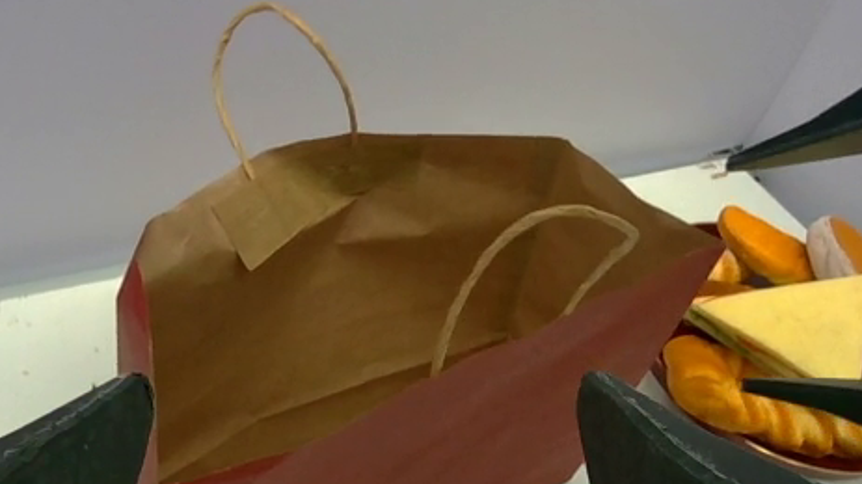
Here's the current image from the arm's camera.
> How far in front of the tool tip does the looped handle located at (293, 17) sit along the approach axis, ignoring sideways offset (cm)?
Roughly 41.3 cm ahead of the tips.
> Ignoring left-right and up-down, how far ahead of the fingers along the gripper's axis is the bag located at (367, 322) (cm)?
24.7 cm from the fingertips.
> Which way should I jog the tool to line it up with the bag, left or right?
The answer is left.
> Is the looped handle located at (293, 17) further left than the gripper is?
Yes
